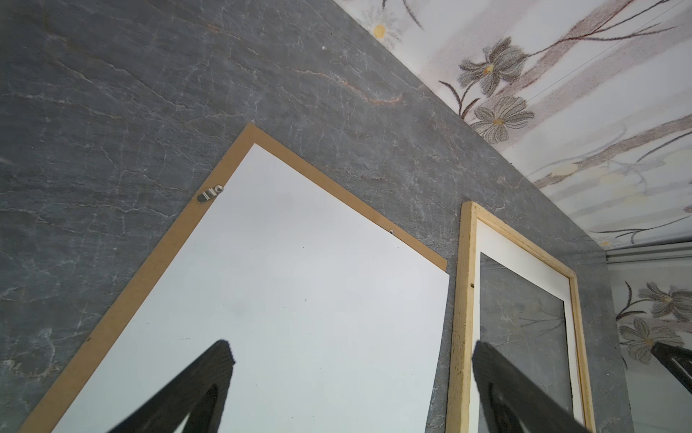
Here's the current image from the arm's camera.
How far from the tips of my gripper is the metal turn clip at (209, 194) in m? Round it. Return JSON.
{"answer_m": 0.19}

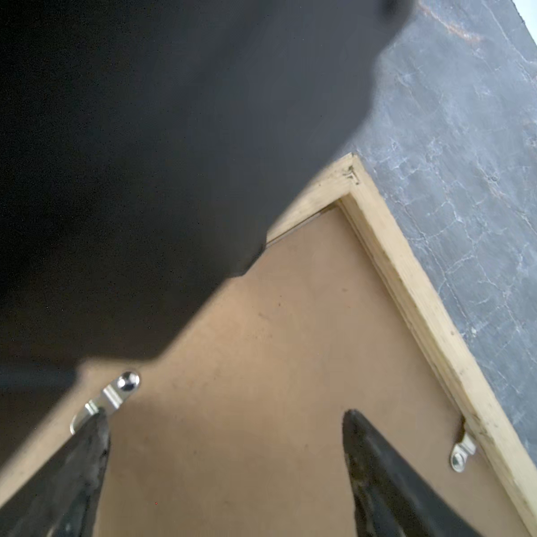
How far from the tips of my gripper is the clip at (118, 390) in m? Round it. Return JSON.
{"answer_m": 0.04}

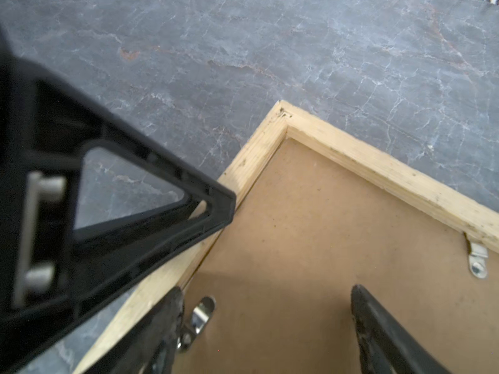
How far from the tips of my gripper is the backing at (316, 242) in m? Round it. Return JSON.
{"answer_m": 0.04}

